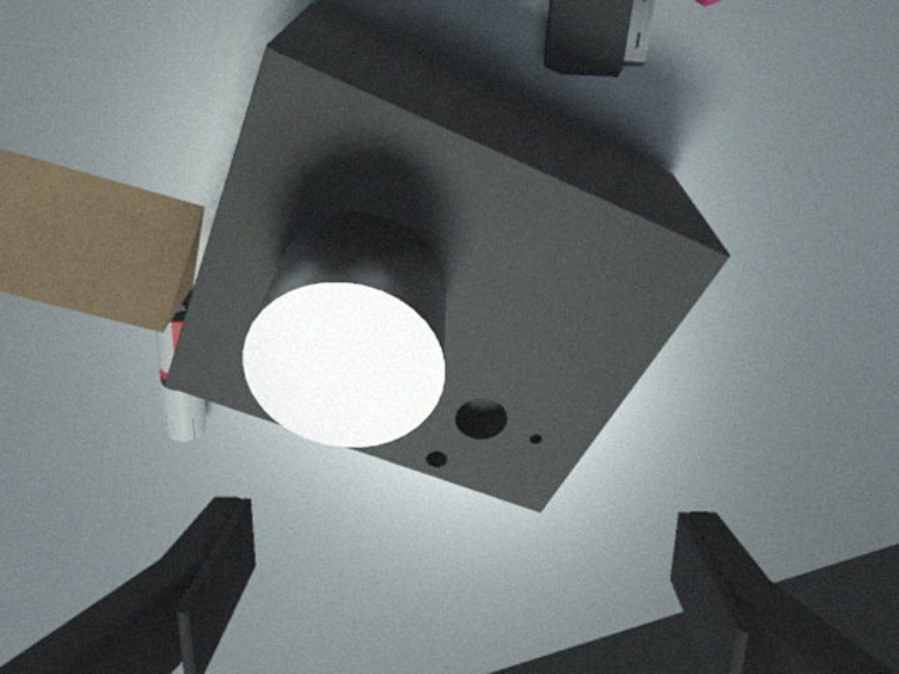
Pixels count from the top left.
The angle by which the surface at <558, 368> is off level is 0°.
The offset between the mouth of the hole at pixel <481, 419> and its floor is 0.012 m.
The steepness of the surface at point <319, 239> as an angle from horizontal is 90°.
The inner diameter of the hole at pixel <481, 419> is 0.019 m.
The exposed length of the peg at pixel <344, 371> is 0.043 m.
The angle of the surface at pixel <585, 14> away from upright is 90°.
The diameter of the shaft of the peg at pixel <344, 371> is 0.053 m.
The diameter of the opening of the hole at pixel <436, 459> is 0.008 m.
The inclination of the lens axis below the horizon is 57°.
